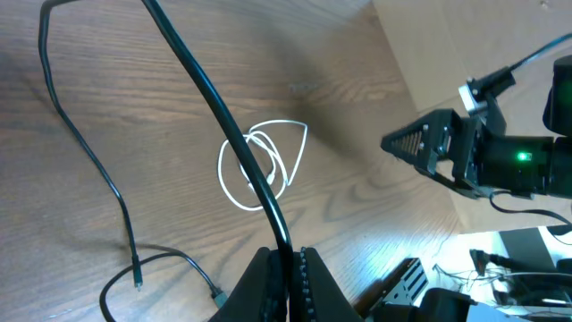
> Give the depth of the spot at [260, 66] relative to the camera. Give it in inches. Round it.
21 inches.
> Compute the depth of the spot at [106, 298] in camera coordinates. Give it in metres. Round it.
0.29 metres.
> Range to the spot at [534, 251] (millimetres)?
3159 millimetres.
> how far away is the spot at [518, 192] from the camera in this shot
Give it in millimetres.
279 millimetres.
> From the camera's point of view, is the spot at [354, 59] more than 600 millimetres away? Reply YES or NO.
YES.
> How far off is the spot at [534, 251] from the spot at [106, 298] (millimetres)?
4159 millimetres.
